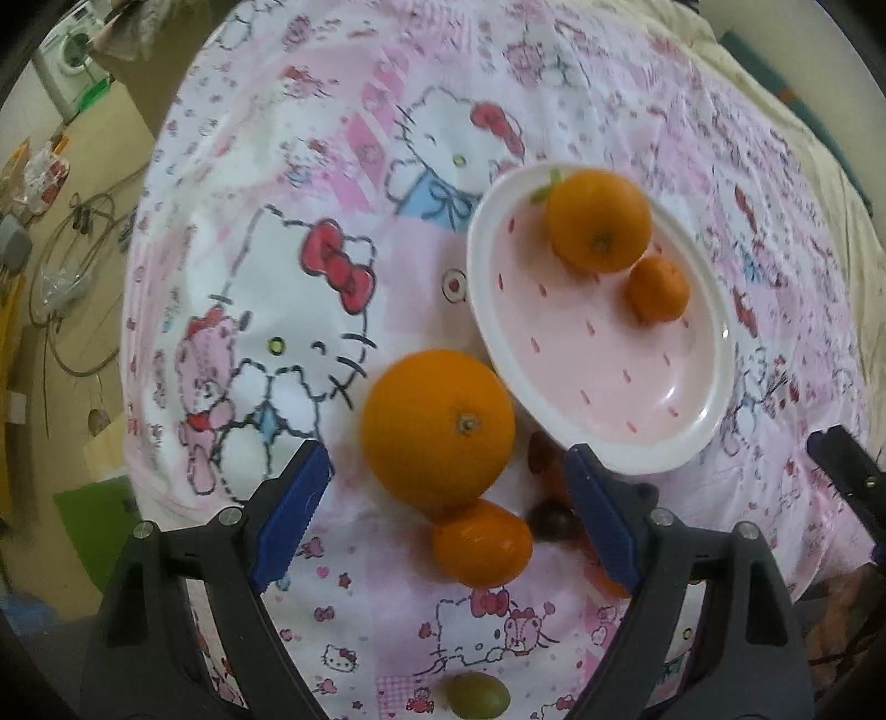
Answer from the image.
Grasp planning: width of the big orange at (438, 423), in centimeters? About 6.0 centimeters.
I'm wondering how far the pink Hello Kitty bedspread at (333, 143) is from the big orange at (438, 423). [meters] Straight line: 0.162 meters.
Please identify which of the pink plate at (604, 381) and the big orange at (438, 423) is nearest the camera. Should be the big orange.
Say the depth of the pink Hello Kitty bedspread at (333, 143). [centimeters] I'd say 15.9 centimeters.
